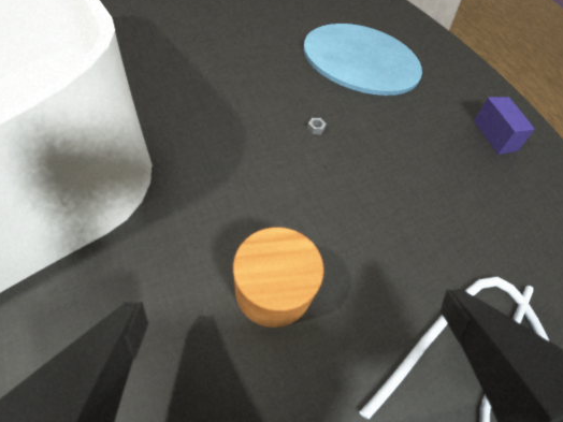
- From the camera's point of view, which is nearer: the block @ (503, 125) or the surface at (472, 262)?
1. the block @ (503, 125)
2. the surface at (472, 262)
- 2
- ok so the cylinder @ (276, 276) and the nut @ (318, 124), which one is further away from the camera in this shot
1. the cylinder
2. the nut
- 2
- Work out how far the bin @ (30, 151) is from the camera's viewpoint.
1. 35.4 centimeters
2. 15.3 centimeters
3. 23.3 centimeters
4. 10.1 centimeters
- 4
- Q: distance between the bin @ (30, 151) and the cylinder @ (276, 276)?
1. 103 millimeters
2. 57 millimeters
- 1
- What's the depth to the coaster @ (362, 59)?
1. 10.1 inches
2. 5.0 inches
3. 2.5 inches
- 1
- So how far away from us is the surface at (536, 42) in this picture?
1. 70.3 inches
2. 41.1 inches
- 1
